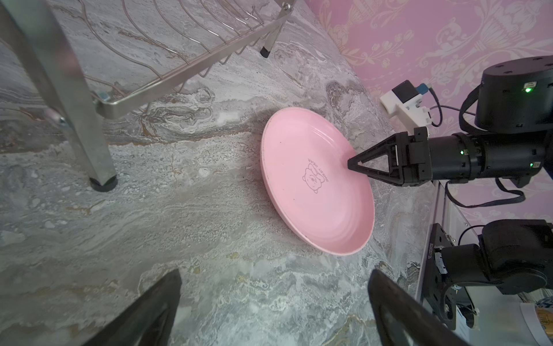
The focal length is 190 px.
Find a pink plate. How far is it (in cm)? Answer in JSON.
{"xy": [321, 195], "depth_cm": 28.0}
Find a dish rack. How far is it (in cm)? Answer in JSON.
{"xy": [64, 82], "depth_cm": 7.4}
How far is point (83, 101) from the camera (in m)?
0.086
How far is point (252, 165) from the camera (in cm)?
23.8
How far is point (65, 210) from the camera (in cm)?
13.4
